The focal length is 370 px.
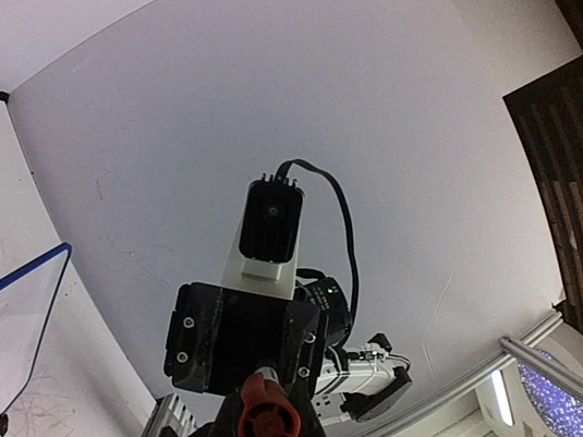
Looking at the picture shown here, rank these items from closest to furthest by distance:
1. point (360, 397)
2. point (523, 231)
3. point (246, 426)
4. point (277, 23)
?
point (246, 426) → point (360, 397) → point (277, 23) → point (523, 231)

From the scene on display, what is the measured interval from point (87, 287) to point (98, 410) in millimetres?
255

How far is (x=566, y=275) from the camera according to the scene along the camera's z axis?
7.306ft

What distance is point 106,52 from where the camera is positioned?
2.105 ft

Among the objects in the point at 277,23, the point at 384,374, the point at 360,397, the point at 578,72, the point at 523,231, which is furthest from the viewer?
the point at 578,72

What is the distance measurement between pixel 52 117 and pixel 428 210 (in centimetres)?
79.4

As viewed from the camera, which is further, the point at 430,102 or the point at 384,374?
the point at 430,102

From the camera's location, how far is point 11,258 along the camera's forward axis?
45.3 cm

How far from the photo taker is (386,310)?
2.366ft

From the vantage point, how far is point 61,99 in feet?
2.092

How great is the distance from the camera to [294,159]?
27.11 inches

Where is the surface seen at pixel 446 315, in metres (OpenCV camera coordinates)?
(0.334, 0.207, 0.734)

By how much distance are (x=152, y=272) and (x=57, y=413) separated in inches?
13.19

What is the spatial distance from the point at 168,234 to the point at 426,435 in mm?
5809

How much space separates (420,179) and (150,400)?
2.284ft

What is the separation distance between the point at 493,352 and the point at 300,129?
2.214 ft

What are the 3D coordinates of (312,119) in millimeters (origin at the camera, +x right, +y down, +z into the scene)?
(40, -187, 684)

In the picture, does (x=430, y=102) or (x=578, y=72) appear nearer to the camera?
(x=430, y=102)

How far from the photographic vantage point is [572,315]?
228.9 centimetres

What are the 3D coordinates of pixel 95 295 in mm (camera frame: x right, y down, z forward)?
(-384, 153, 649)

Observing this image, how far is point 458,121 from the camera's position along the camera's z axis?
27.64 inches

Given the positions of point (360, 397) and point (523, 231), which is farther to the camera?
point (523, 231)

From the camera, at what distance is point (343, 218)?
0.700m
